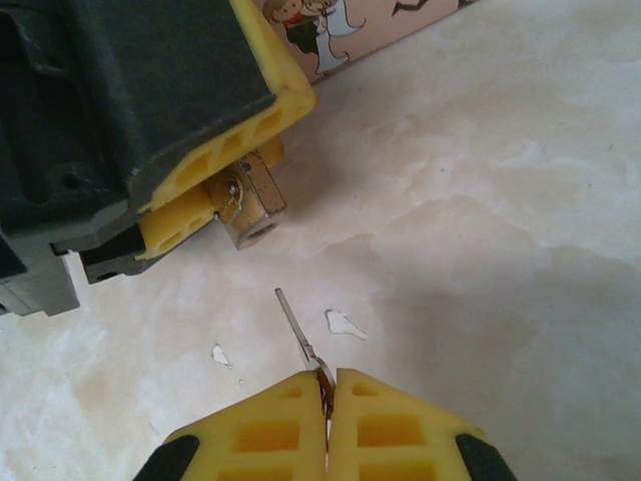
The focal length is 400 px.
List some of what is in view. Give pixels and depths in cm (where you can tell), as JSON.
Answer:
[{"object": "key", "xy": [296, 327]}, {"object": "small brass padlock", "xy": [252, 205], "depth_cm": 10.7}]

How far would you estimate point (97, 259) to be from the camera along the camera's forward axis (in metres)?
0.107

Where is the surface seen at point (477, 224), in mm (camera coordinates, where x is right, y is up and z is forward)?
(46, 6, 116)

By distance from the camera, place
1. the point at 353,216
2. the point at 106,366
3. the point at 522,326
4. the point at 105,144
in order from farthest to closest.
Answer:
1. the point at 106,366
2. the point at 353,216
3. the point at 522,326
4. the point at 105,144

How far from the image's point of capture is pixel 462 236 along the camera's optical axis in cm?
11.7

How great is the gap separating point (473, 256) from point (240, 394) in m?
0.093

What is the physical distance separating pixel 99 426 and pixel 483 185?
0.185 m

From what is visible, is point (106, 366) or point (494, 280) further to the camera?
point (106, 366)

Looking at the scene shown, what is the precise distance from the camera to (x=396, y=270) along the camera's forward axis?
12.4 cm

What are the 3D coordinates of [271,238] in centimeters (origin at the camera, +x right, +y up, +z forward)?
(-1.9, 0.2, 15.3)

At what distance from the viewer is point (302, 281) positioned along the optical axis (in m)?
0.140

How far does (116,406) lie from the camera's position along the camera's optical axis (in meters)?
0.171

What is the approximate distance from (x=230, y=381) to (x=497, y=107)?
0.130m

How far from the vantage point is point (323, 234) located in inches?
5.56

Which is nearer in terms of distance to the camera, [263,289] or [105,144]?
[105,144]

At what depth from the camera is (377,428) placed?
0.071 meters

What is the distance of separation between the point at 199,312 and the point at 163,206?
0.059 metres

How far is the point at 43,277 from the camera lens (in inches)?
3.40
